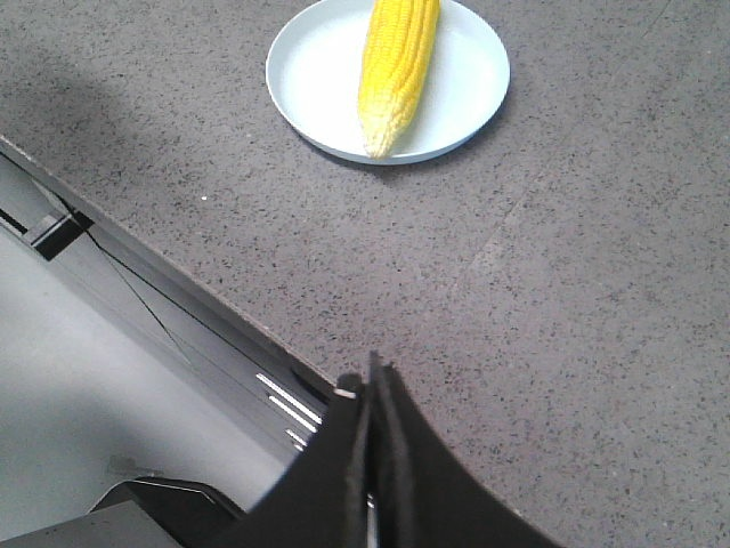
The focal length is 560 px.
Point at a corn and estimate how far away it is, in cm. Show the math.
Pixel: (402, 33)
Endpoints: (362, 70), (423, 82)
Apparent size = sqrt((423 - 362)^2 + (82 - 70)^2) = 62 px
Actual size ≈ 4.4 cm
Distance from the camera = focal length * actual size / apparent size = 560 * 4.4 / 62 = 39.7 cm
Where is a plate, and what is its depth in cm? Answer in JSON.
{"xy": [315, 54], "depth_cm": 45.8}
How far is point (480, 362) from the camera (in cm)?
33.0
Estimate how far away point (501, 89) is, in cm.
41.8
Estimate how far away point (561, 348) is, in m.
0.33
